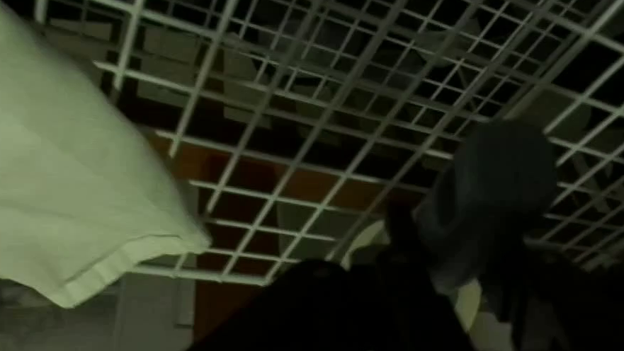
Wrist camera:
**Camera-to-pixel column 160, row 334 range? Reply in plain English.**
Depth: 1.41 m.

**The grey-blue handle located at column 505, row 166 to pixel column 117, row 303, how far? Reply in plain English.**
Just about 1.47 m.

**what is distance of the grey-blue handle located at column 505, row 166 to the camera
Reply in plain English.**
The grey-blue handle located at column 505, row 166 sits about 0.12 m away.

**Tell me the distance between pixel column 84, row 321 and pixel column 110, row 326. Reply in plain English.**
roughly 0.07 m

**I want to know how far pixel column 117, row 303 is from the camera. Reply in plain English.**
It's 1.43 m away.

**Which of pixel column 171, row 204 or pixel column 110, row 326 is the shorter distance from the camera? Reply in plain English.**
Should be pixel column 171, row 204.

